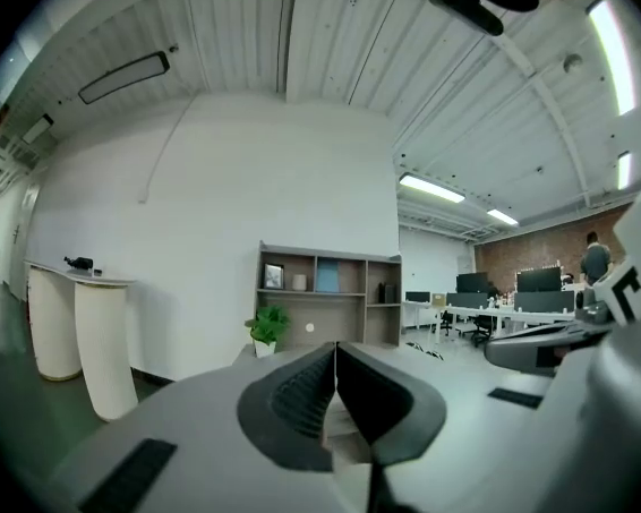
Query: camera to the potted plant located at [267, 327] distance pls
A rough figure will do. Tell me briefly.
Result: Approximately 75 centimetres.
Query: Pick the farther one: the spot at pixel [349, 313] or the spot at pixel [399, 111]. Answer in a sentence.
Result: I'd go with the spot at pixel [399, 111].
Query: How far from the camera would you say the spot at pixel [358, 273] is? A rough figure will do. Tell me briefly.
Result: 109 centimetres from the camera.
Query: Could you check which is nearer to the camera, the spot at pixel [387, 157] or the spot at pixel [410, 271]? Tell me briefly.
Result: The spot at pixel [387, 157], by the look of it.
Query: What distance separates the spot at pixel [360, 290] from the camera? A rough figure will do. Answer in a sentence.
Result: The spot at pixel [360, 290] sits about 104 centimetres away.
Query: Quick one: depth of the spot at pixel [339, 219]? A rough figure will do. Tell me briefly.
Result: Roughly 115 centimetres.
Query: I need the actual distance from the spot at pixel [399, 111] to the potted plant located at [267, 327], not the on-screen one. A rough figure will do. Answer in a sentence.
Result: It's about 225 centimetres.
